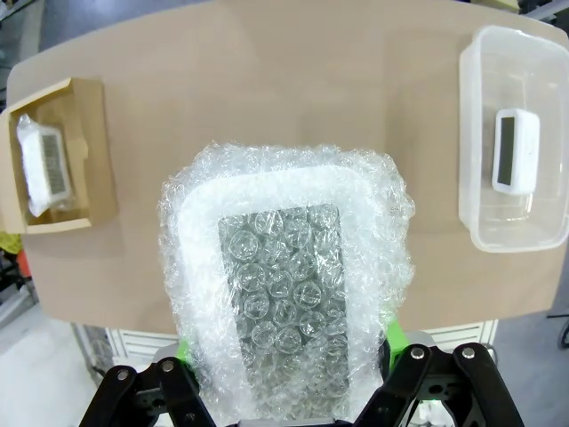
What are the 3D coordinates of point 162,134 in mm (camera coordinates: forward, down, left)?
(494, -138, 206)

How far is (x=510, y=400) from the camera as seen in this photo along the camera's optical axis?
0.07 m

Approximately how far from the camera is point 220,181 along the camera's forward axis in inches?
3.65

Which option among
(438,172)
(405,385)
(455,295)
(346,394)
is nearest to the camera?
(405,385)

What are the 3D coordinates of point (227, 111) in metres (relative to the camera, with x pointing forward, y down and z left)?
(0.479, -0.167, 0.094)

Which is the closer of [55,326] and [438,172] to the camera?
[438,172]

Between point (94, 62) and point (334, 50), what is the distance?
424mm

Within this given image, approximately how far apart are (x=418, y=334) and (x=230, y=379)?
0.234 feet

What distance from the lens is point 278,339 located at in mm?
103

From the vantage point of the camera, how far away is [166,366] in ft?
0.32

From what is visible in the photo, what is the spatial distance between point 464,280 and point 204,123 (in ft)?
1.73

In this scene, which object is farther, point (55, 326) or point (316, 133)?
point (55, 326)

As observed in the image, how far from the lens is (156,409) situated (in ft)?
0.31

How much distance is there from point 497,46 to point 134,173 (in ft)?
2.02

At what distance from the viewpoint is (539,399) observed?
168.8 cm

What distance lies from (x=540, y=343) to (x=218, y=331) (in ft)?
7.77

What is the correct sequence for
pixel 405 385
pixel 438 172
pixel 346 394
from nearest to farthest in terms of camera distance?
pixel 405 385
pixel 346 394
pixel 438 172

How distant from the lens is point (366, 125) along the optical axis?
0.47 m

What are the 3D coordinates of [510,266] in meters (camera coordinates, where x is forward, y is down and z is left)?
(0.511, 0.091, -0.427)

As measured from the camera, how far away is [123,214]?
53.3 cm

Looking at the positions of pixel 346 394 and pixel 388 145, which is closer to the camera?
pixel 346 394

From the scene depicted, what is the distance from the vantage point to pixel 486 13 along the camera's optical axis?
1.322ft

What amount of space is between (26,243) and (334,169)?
30.61 inches
